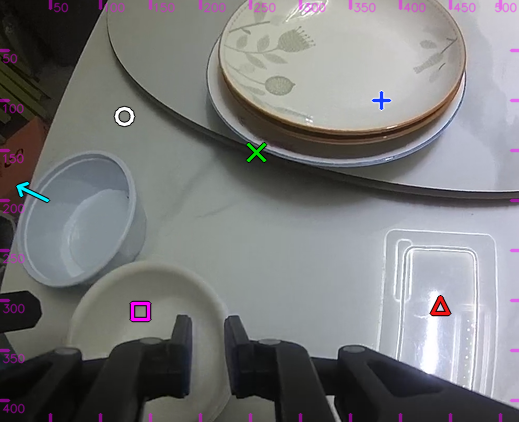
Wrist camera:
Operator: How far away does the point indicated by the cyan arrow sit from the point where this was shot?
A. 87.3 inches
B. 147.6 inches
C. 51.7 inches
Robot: C
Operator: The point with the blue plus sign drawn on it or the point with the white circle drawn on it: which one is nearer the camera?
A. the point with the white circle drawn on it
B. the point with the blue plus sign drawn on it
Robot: B
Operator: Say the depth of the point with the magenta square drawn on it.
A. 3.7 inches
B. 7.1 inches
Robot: B
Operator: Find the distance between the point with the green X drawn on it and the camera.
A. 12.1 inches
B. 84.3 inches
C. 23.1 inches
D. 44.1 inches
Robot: A
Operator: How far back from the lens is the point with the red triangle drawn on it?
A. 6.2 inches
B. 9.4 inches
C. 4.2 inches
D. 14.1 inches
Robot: B
